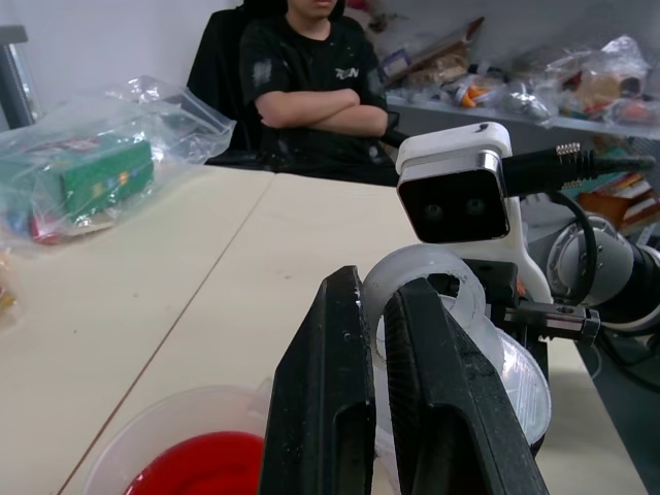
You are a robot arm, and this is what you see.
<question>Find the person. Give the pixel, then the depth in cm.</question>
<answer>(310, 84), 100.3cm</answer>
